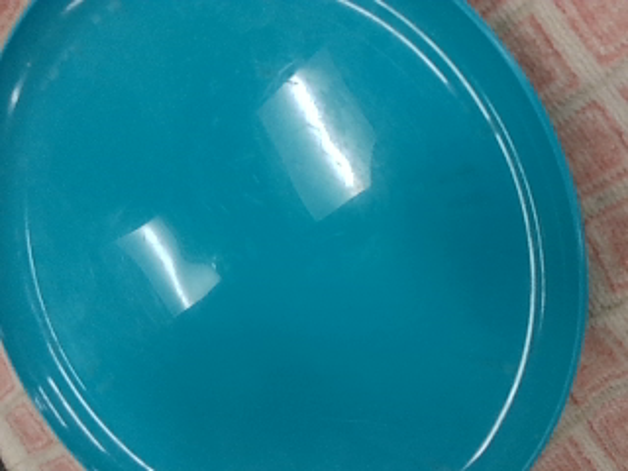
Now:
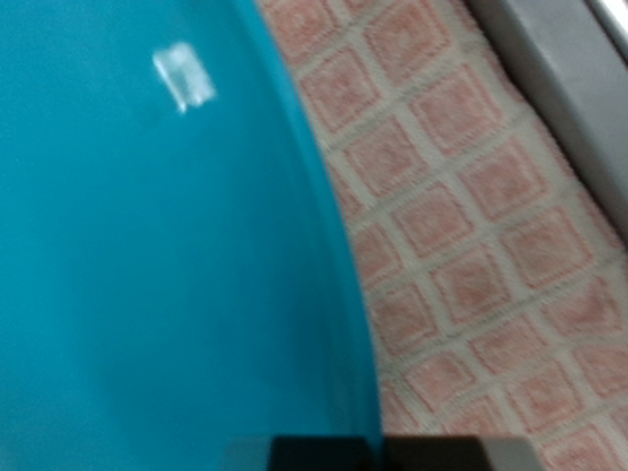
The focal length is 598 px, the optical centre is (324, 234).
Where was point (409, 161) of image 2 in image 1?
[554, 74]
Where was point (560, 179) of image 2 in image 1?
out of view
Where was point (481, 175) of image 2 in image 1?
out of view
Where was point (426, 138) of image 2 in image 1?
[581, 40]
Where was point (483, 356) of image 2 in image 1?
out of view
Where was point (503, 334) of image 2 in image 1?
out of view
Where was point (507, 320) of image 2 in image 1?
out of view
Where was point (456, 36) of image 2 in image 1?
out of view
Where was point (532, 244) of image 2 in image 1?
out of view
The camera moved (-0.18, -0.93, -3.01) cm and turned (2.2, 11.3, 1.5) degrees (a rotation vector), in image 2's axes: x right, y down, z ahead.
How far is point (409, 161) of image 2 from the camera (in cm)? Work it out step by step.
In image 1: (554, 74)
Lens distortion: small
With the camera's turn undone = (554, 74) rotated by (-2.2, -11.3, -1.5) degrees = (422, 102)
Parallax in y = 102 - 161 = -59 px
Pixels from centre = 102 - 234 = -132 px
Depth = (focal length * move down - pixels from centre * move ahead) / parallax = (598 * (-0.93) - (-132) * (-3.01)) / (-59) = (-556.14 - 397.32) / (-59) = -953.46 / (-59) = 16.2 cm
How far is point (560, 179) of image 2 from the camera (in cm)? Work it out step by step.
In image 1: out of view, so can't triangulate
Estimated depth ≈ 15.2 cm
